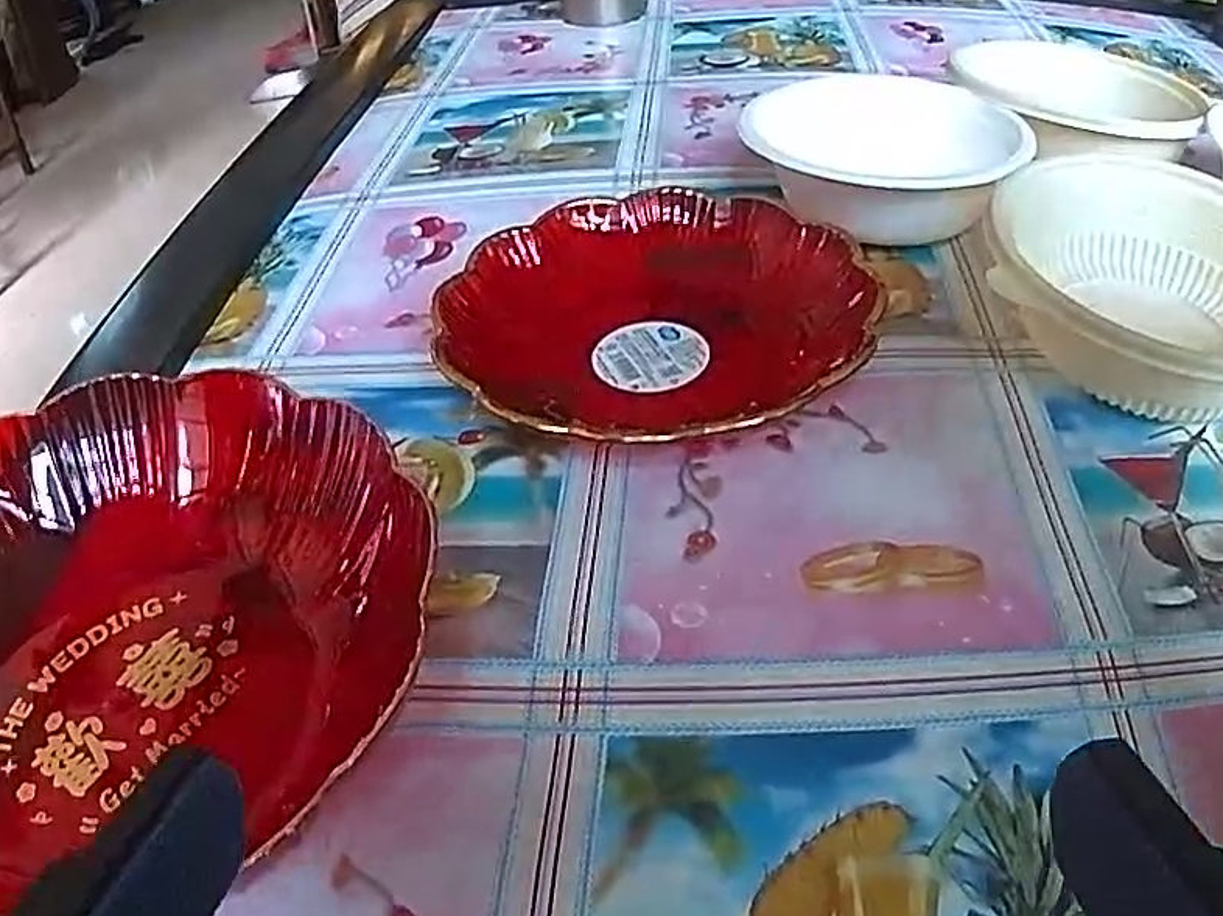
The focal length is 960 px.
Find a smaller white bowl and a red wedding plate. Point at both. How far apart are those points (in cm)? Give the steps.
Smaller white bowl: at (1077, 92), depth ≈ 48.3 cm
Red wedding plate: at (671, 308), depth ≈ 37.9 cm
Difference in the image plane ≈ 28.4 cm
Depth difference = 48.3 - 37.9 = 10.4 cm
Total distance = √(difference in the image plane² + depth difference²) = √(28.4² + 10.4²) = 30.2 cm
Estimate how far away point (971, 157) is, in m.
0.412
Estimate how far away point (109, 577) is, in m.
0.275
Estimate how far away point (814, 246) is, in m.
0.365
